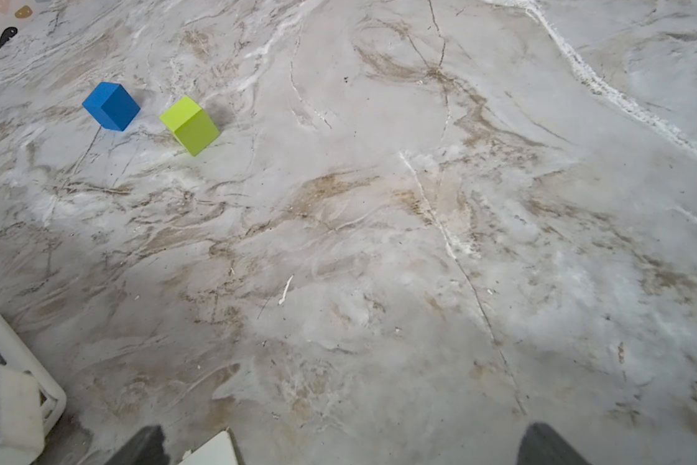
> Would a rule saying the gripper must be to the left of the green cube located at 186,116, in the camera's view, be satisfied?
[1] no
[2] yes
[1]
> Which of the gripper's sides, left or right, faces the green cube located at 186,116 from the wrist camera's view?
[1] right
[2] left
[2]
